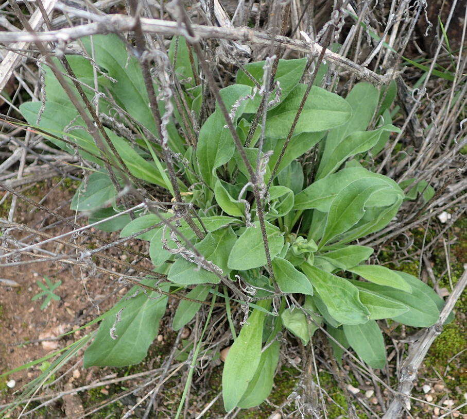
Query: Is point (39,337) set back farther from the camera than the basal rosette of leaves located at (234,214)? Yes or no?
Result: Yes
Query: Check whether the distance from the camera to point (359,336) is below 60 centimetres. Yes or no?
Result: Yes
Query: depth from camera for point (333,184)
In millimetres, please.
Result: About 452 millimetres.
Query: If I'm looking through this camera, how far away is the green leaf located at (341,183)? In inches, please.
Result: Around 17.7 inches.
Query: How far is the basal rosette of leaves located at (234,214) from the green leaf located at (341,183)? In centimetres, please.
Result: I'd say 7.8 centimetres.
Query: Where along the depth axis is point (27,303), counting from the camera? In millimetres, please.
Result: I'd estimate 513 millimetres.
